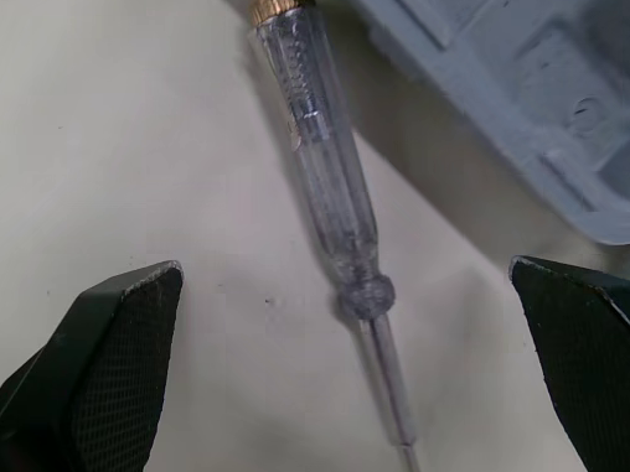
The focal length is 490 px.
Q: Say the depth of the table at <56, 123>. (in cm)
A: approx. 9.4 cm
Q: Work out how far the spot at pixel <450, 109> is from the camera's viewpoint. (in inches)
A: approx. 3.2 in
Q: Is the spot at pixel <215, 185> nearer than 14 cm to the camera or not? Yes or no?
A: yes
